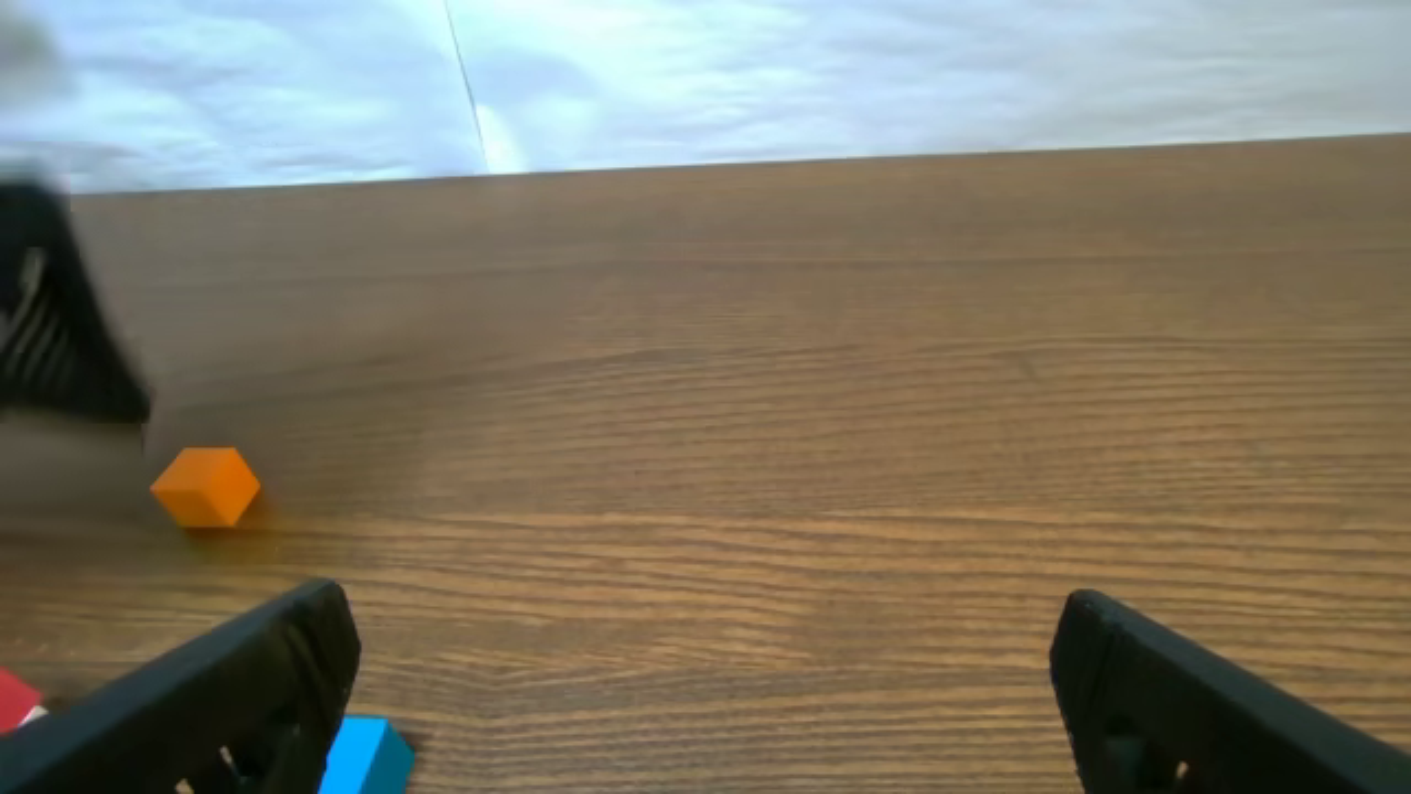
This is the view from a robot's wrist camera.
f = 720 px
What's the length of the vector from the blue cube at pixel (x=360, y=757) to the orange cube at pixel (x=208, y=486)? (in metres)
0.172
0.07 metres of clearance, enough for the orange cube at pixel (x=208, y=486)?
Yes.
